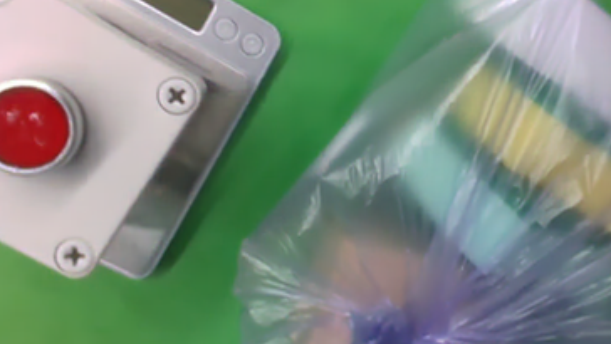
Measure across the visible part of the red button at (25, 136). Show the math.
Real span ≈ 2.4 cm
Edge pixels: (25, 86), (25, 168)
Span in pixels = 168 − 86 = 82 px
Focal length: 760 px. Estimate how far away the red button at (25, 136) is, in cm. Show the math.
Distance from the camera = focal length × real span / span in pixels = 760 × 2.4 / 82 = 22.2 cm
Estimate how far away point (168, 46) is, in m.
0.320
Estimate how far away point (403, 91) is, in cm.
27.1
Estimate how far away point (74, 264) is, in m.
0.241
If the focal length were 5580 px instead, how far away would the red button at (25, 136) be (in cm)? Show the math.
Distance from the camera = focal length × real span / span in pixels = 5580 × 2.4 / 82 = 163.3 cm
